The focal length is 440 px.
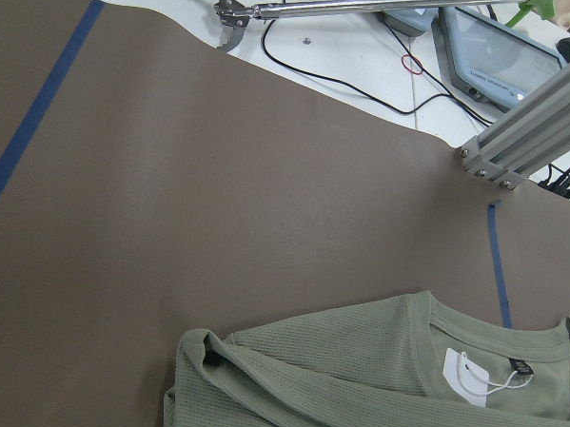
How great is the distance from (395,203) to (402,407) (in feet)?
0.555

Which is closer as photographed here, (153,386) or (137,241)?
(153,386)

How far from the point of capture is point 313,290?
315 mm

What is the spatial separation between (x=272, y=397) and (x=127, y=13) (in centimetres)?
31.9

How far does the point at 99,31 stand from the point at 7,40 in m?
0.066

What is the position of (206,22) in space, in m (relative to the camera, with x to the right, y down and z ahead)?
(-0.099, -0.243, 0.560)

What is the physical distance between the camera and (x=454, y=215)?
41.7cm

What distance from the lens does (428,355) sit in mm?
329

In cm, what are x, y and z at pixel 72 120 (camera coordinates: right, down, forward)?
(-14.4, -6.3, 29.9)

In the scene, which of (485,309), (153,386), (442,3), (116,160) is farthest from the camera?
(442,3)

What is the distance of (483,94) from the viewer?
2.365 ft

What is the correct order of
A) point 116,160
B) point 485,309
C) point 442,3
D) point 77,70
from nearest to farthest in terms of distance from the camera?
point 116,160
point 77,70
point 485,309
point 442,3

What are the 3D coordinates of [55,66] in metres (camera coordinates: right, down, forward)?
(-0.164, -0.105, 0.314)

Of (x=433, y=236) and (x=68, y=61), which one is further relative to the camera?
(x=433, y=236)

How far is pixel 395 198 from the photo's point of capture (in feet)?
1.296

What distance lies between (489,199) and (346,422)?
0.281 metres

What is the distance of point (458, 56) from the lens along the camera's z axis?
0.737 meters

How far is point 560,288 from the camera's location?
17.02 inches

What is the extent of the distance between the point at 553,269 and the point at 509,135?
0.479 ft

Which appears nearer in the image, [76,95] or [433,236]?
[76,95]

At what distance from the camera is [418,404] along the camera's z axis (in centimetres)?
30.5

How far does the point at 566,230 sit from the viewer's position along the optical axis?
48.3cm

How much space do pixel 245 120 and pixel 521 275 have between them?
294 mm
